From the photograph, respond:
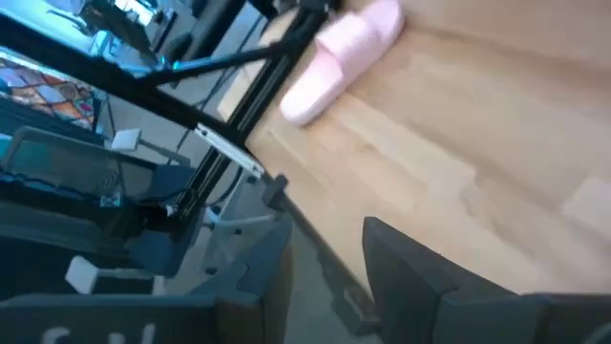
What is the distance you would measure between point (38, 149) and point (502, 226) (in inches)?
74.42

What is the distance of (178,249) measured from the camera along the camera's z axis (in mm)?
1339

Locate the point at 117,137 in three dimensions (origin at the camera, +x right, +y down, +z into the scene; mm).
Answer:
(-854, -171, 1420)

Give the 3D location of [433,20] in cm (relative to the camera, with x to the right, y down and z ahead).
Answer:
(18.8, -22.0, 44.1)

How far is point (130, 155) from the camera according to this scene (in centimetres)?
163.9

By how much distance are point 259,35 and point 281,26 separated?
8.4cm

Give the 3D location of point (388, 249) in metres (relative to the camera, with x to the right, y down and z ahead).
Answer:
(0.023, 0.020, 0.082)

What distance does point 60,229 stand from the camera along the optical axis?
1459 millimetres

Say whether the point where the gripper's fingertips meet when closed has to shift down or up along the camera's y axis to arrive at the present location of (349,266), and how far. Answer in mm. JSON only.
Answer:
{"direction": "down", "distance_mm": 104}

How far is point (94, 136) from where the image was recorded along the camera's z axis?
14.628 ft

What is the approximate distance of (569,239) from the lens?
0.277m

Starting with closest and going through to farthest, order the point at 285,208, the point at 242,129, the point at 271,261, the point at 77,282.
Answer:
the point at 271,261, the point at 285,208, the point at 242,129, the point at 77,282

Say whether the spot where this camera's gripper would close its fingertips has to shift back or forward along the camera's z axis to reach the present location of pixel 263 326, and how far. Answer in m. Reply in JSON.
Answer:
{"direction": "back", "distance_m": 0.050}

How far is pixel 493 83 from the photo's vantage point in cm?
36.1

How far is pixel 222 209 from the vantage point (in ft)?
6.229

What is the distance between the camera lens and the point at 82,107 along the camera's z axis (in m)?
4.819

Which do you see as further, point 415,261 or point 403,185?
point 403,185

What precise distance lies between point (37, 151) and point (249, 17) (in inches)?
52.69

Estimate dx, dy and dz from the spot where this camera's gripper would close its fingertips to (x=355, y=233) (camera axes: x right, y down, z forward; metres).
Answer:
(0.061, 0.063, 0.314)

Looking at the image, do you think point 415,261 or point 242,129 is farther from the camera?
point 242,129

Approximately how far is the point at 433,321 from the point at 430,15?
1.611 feet

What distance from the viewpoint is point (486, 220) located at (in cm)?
32.5

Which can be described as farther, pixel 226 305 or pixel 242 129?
pixel 242 129

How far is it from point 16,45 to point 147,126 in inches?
131.78

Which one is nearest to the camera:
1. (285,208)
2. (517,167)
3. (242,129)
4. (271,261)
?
(271,261)

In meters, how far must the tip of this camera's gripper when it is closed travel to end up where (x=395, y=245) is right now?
0.030

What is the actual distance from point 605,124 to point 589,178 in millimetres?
53
